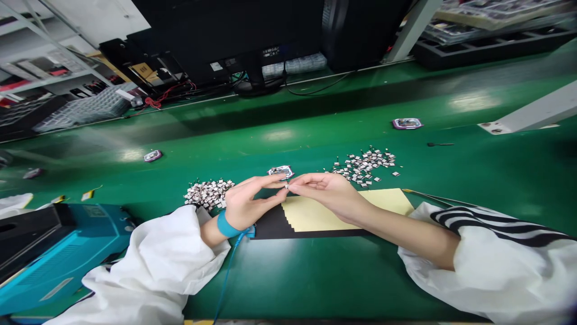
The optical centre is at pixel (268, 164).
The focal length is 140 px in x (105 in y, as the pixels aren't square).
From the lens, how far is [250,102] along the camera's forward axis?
1.929ft

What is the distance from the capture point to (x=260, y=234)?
0.760 feet

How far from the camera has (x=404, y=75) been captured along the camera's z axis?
16.82 inches

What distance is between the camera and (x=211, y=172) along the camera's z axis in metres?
0.33

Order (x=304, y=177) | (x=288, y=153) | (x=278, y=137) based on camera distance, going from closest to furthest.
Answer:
1. (x=304, y=177)
2. (x=288, y=153)
3. (x=278, y=137)

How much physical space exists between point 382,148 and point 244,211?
314mm

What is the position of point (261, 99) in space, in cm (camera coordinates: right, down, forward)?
(-2.9, -35.4, 57.0)

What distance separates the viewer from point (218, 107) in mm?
646

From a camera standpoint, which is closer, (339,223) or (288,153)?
(339,223)

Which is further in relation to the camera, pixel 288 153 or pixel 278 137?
pixel 278 137

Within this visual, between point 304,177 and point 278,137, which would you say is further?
point 278,137

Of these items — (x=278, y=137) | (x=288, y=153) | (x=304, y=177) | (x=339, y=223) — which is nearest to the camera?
(x=304, y=177)

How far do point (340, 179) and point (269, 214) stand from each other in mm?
146

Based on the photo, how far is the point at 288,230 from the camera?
9.12 inches

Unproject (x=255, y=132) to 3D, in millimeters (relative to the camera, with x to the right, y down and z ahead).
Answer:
(-37, -128, 415)

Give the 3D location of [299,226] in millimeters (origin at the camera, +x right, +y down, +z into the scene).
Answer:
(52, 136, 233)

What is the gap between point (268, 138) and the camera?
0.38 metres

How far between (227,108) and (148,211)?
59.3 cm

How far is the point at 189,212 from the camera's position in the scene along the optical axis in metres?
0.22

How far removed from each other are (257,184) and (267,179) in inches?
0.62

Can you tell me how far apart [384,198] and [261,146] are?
28.9 cm

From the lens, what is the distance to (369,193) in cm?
24.7

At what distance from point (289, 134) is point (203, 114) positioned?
548 millimetres
